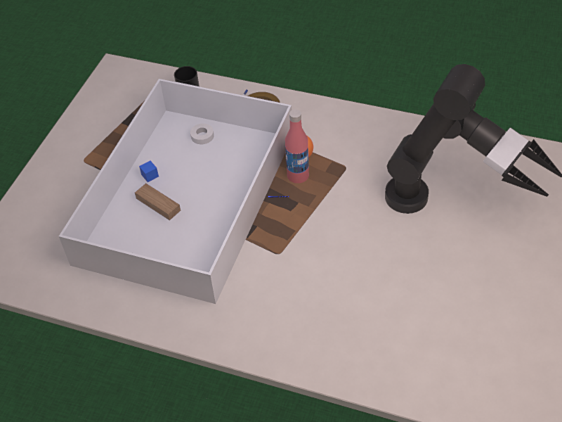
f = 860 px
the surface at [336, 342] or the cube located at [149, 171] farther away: the cube located at [149, 171]
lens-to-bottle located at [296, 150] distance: 2.2 m
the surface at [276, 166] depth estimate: 2.3 m
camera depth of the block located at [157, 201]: 2.3 m
